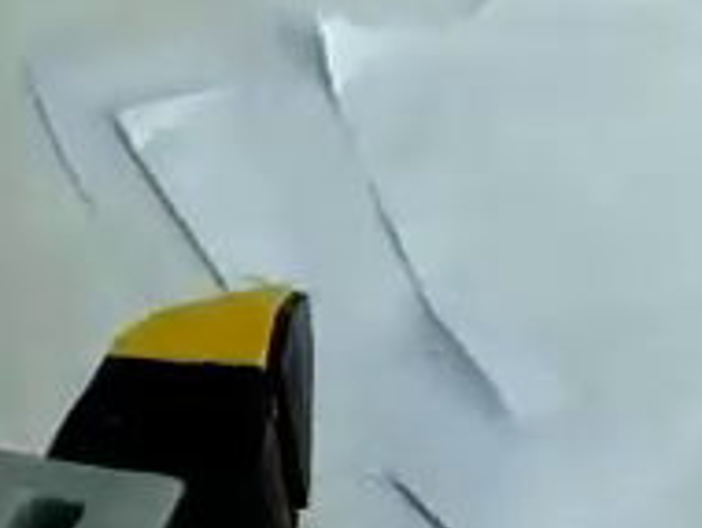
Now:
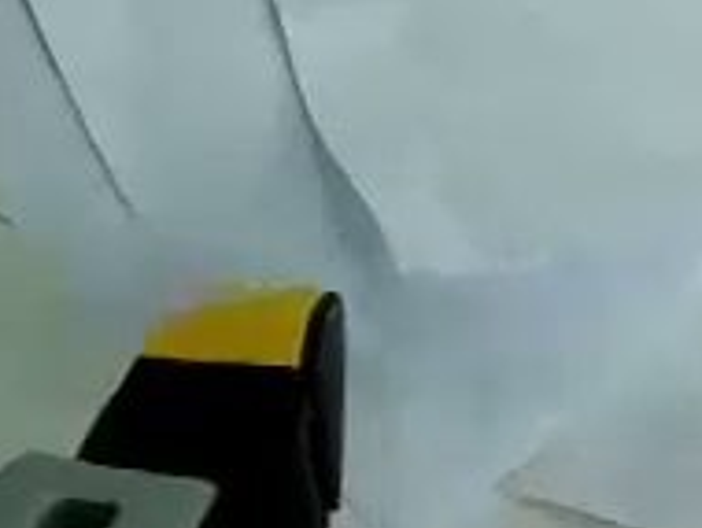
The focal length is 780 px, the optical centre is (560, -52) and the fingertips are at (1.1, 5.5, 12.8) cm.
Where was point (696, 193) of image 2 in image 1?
out of view
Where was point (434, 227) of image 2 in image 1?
[533, 379]
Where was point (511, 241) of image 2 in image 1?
[595, 379]
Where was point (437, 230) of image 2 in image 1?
[540, 385]
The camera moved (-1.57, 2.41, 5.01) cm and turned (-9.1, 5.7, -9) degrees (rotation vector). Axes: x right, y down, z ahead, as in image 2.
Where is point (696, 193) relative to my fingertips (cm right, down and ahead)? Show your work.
Match in image 1: out of view, so can't triangulate
Depth by eye: about 17.9 cm
Right of the camera: about 3.3 cm
Down from the camera: about 5.9 cm
Offset = (right, down, depth) - fingertips = (3.3, 5.9, 17.9) - (1.1, 5.5, 12.8) = (2.2, 0.4, 5.1) cm
Between the fingers? no
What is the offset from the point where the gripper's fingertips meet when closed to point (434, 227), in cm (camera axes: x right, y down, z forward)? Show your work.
Match in image 1: (533, 379)
Lens distortion: too large to triangulate
Depth by eye: about 14.4 cm
Right of the camera: about -2.5 cm
Down from the camera: about 5.5 cm
Offset = (right, down, depth) - fingertips = (-2.5, 5.5, 14.4) - (1.1, 5.5, 12.8) = (-3.6, 0.0, 1.6) cm
Between the fingers? no
